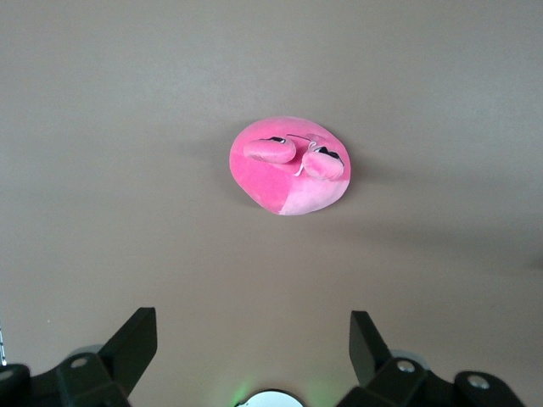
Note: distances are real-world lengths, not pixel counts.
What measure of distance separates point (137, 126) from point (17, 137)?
24.9 centimetres

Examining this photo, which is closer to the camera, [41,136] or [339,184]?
[339,184]

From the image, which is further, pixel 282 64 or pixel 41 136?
pixel 41 136

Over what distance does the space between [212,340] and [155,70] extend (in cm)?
52.8

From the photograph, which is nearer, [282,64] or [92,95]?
[282,64]

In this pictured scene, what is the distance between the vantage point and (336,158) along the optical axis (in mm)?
407

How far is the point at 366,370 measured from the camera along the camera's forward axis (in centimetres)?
12.4

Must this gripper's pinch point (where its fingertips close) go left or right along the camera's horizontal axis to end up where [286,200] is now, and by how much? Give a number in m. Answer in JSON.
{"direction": "right", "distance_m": 0.028}

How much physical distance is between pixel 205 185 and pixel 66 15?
14.59 inches

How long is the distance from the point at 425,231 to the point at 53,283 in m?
0.751

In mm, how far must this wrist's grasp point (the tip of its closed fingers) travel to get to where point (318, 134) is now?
354

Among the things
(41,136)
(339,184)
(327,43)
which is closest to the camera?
(339,184)

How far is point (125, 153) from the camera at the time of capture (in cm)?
60.3

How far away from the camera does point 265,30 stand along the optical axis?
1.720 feet

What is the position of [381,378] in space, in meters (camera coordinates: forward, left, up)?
(0.101, -0.033, -0.053)

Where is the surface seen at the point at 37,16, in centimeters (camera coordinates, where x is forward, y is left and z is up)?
(56.4, 40.7, 32.9)

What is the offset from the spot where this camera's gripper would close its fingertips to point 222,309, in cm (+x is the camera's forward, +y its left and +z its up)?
(49.2, 9.2, -14.2)

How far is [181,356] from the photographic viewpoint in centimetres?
69.6

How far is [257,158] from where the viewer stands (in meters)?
0.404

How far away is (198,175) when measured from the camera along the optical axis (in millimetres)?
596

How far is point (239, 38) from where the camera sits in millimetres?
532

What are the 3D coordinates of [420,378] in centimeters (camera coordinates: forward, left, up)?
(9.9, -4.5, -5.2)

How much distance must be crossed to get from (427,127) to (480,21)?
0.542ft

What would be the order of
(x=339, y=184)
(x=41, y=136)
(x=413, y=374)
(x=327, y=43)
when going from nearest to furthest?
(x=413, y=374), (x=339, y=184), (x=327, y=43), (x=41, y=136)

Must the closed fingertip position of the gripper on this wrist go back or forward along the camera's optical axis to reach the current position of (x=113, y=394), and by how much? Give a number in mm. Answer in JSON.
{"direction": "back", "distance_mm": 81}

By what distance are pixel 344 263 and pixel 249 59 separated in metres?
0.389

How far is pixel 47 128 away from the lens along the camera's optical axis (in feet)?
2.006
